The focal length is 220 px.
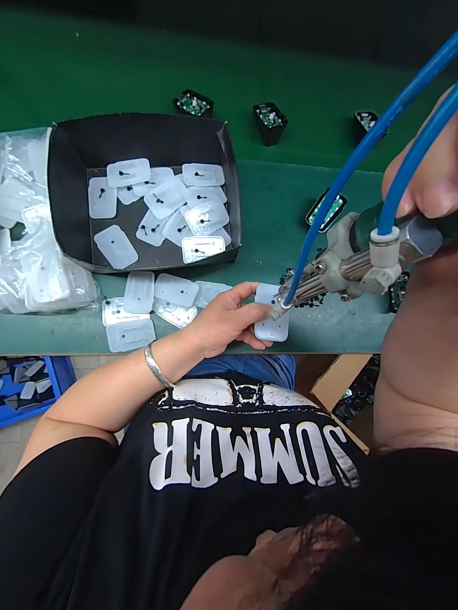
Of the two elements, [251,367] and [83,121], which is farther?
[251,367]

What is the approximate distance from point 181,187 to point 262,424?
1.226 feet

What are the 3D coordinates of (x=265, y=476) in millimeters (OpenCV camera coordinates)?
(35, 164, 213)

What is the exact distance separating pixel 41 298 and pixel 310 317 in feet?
1.336

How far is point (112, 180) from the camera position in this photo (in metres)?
0.358

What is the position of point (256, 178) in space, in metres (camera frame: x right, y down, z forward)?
(0.052, -0.237, 0.417)

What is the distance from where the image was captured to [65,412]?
25.6 cm

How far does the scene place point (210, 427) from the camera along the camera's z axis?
24.7 cm

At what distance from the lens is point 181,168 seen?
1.238ft

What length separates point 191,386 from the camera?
28.3 cm

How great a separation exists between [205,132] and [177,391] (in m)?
0.384

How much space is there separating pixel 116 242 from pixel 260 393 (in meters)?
0.320

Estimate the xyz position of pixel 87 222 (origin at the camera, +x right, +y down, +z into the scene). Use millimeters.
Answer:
(-223, -130, 352)

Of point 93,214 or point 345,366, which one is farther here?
point 345,366

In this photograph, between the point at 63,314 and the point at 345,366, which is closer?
the point at 63,314

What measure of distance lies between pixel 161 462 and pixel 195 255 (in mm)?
281

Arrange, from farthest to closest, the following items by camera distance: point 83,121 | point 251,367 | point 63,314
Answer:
point 251,367 → point 63,314 → point 83,121

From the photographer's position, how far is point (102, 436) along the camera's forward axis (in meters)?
0.249

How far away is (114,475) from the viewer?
19.3 cm

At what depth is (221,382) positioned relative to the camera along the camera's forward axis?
1.019 feet

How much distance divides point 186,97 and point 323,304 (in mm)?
434

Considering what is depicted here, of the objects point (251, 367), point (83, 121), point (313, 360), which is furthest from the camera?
point (313, 360)

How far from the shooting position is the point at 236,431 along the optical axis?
252mm
